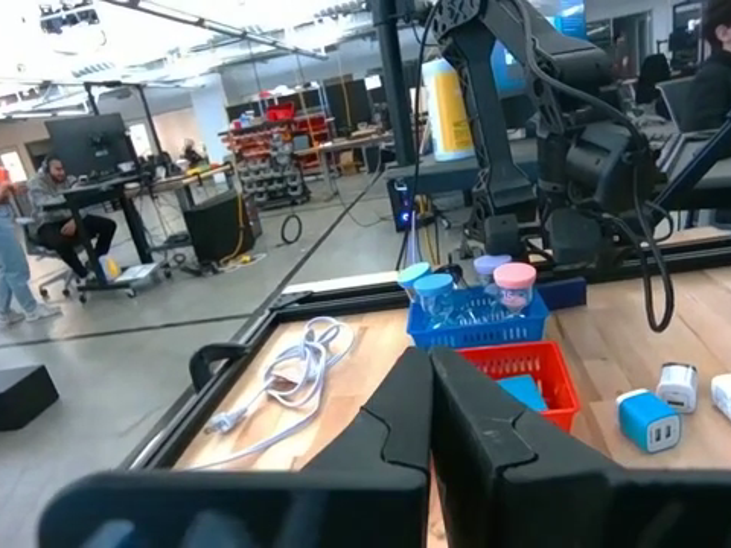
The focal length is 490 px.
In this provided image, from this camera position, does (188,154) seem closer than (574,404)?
No

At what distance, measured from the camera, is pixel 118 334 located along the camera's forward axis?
332.7cm

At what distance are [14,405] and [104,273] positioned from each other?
72.73 inches

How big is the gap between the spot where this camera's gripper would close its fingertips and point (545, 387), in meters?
0.381

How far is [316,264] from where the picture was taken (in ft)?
12.460

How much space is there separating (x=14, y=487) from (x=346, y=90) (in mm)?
4184

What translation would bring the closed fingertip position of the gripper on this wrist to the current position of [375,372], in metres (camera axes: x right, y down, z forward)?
(-0.002, 0.095, 0.469)

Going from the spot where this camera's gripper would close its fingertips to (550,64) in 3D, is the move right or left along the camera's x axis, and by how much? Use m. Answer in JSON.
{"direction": "right", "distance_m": 0.166}

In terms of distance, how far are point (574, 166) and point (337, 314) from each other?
1.341ft

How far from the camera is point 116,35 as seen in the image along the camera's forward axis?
4.790m

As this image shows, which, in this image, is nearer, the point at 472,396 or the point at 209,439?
the point at 472,396

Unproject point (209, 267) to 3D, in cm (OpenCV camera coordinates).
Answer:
(-134.3, -5.8, 430.8)

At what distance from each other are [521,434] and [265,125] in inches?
210.13

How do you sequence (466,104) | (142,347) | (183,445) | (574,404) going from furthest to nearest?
(142,347), (466,104), (183,445), (574,404)

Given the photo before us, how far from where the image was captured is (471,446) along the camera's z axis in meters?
0.069

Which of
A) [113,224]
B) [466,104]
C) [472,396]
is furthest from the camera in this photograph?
[113,224]

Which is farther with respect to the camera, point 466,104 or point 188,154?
point 188,154

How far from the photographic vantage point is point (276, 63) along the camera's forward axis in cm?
499.1

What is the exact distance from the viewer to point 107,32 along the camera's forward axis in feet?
15.666

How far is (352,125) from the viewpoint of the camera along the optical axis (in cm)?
507.7

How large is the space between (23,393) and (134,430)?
757 millimetres

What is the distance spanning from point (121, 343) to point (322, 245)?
1.726 metres

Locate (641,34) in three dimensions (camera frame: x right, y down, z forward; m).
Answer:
(2.365, -2.052, 4.114)

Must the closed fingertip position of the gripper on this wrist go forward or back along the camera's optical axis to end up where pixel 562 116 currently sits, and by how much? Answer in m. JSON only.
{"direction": "forward", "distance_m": 0.365}

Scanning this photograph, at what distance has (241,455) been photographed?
472 millimetres

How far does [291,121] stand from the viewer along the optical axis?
198.93 inches

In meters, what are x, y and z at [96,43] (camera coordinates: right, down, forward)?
(-2.568, -2.207, 4.793)
